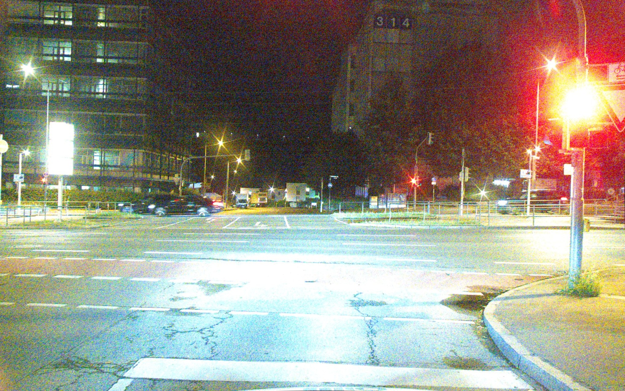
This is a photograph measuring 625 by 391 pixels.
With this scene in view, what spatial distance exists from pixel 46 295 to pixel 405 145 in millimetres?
45579

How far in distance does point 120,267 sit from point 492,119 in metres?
47.8

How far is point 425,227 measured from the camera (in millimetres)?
23195

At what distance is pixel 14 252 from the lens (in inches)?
534

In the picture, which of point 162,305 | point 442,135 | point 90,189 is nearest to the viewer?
point 162,305

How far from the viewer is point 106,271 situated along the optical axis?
10.3m

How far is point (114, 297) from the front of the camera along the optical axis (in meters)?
7.70

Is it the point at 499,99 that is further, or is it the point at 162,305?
the point at 499,99

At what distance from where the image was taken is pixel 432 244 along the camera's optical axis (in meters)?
16.9

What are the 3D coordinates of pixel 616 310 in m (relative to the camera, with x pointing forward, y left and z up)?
(7.15, -4.06, -1.52)

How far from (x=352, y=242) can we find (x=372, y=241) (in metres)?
0.81

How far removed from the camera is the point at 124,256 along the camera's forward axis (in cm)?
1287

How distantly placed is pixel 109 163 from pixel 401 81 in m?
37.9

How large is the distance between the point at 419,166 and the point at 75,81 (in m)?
39.0

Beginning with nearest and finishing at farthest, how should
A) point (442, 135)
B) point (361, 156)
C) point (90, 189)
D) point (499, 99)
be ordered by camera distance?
point (499, 99)
point (442, 135)
point (361, 156)
point (90, 189)

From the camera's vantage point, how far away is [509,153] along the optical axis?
5121cm

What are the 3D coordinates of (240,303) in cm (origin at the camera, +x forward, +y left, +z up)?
(756, 111, -153)

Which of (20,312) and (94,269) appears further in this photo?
(94,269)

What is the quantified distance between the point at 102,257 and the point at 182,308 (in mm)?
6078

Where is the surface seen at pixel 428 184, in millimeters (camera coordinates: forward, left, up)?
(58296, -12285, 829)

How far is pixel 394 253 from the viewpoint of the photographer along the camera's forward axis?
1450cm

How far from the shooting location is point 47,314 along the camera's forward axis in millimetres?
6515

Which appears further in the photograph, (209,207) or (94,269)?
(209,207)
